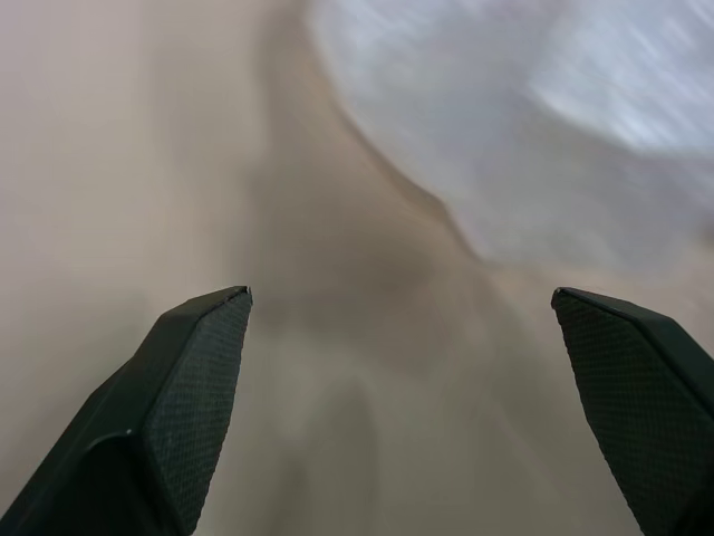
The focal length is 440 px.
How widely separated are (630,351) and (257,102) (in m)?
0.176

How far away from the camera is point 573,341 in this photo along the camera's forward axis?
9.3cm

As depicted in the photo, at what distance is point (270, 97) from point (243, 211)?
0.071 m

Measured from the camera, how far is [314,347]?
13.3cm

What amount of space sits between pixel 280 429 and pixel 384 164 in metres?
0.128

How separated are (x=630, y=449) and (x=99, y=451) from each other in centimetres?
7.9

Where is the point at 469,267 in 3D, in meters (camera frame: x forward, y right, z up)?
(0.179, 0.046, 0.001)

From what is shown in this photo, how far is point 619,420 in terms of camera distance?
2.92 inches

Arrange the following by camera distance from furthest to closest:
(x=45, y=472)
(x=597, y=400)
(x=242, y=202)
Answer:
(x=242, y=202), (x=597, y=400), (x=45, y=472)

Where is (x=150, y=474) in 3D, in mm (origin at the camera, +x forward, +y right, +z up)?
(58, -27, -27)

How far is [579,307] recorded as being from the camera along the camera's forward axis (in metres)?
0.091

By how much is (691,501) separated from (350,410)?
82 mm

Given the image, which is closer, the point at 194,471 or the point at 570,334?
the point at 194,471

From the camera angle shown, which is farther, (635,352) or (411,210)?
(411,210)

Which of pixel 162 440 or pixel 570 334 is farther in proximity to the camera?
pixel 570 334

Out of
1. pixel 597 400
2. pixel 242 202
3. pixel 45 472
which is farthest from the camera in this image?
pixel 242 202

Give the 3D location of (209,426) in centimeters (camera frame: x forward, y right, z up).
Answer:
(7.3, -2.4, -2.6)

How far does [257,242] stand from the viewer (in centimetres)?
15.1

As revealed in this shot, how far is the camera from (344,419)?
124mm

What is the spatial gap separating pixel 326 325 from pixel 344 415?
0.029 m

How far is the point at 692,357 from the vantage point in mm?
66

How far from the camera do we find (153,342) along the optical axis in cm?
6.8

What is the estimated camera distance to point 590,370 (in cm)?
8.4
